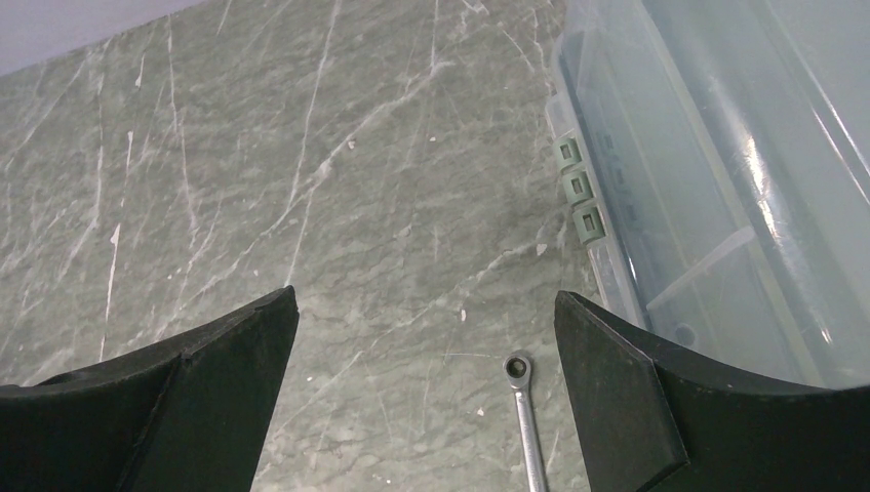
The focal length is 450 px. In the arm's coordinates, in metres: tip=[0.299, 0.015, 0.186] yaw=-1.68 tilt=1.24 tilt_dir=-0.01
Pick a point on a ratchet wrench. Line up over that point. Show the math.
Ratchet wrench: at (527, 424)
Going straight down, the gripper lands at: (505, 355)
Error right in the picture ≈ 0.013 m
Error up in the picture ≈ -0.045 m
Picture right, in the arm's axes = (cos(yaw), sin(yaw)) = (cos(-1.68), sin(-1.68)) = (-0.109, -0.994)
Picture up, in the arm's axes = (-sin(yaw), cos(yaw)) = (0.994, -0.109)
Move = error right × picture right + error up × picture up = 0.013 × (-0.109, -0.994) + (-0.045) × (0.994, -0.109) = (-0.046, -0.008) m
New position = tip + move = (0.299, 0.015) + (-0.046, -0.008) = (0.253, 0.007) m
Distance to move = √((-0.046)² + (-0.008)²) = 0.047 m
Lined up to begin with (within 0.02 m)? 0.047 ≥ 0.02, so no
